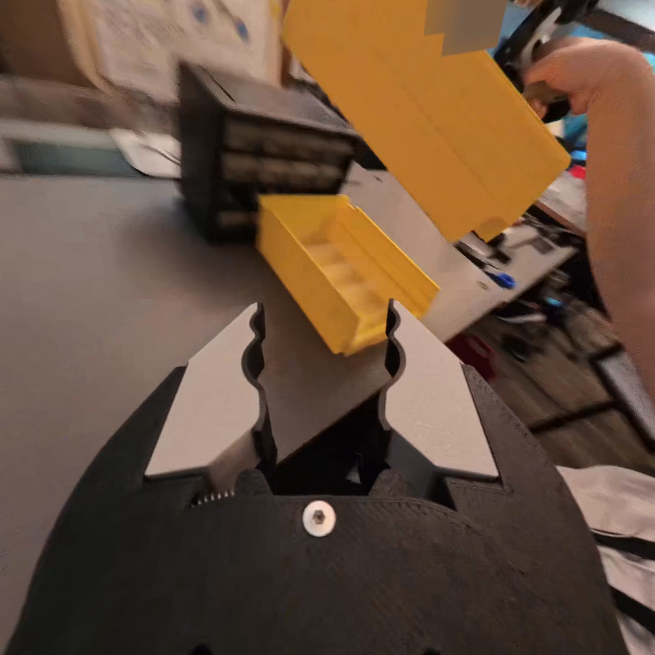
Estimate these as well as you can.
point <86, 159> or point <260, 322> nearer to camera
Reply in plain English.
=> Looks like point <260, 322>.
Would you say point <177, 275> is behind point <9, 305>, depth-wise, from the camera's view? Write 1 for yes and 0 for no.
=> 1
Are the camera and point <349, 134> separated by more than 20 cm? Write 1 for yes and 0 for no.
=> 1
